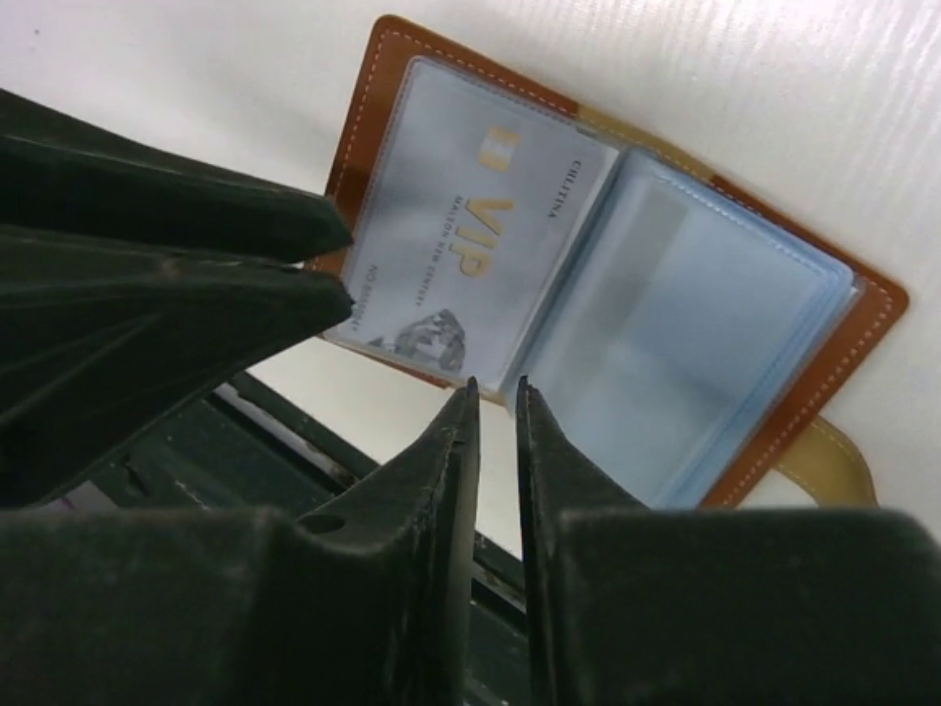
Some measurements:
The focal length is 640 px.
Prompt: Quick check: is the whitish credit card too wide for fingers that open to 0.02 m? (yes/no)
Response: Yes

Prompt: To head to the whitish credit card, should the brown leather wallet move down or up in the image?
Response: down

